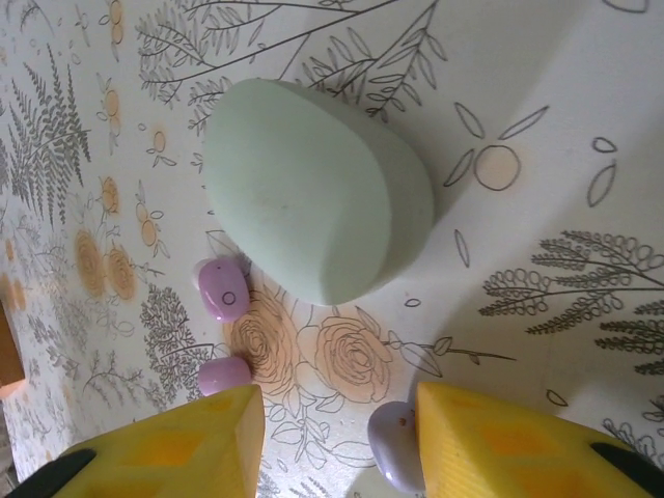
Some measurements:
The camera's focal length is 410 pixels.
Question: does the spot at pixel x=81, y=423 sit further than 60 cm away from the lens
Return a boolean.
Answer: False

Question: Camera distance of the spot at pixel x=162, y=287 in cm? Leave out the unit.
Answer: 18.1

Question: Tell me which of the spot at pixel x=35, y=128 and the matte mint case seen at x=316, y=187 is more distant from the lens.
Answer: spot at pixel x=35, y=128

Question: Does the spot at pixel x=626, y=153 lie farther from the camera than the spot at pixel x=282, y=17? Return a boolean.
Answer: False

